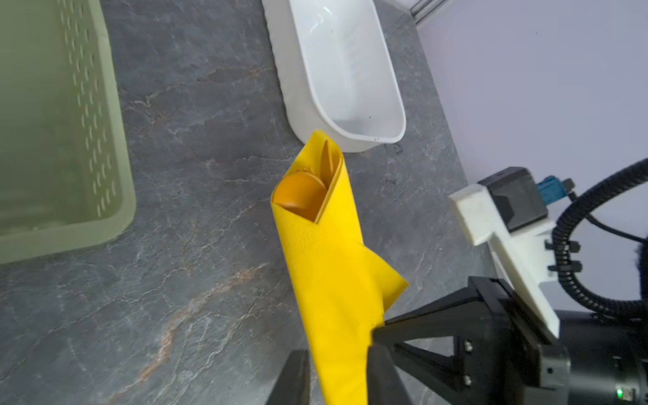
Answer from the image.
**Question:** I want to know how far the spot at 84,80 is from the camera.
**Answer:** 7.7in

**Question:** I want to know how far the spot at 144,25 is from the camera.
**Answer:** 10.9in

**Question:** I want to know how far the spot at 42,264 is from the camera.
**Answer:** 7.8in

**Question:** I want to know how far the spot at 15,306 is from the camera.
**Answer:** 7.3in

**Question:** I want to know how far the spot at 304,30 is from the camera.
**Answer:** 16.4in

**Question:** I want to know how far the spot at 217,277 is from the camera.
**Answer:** 10.4in

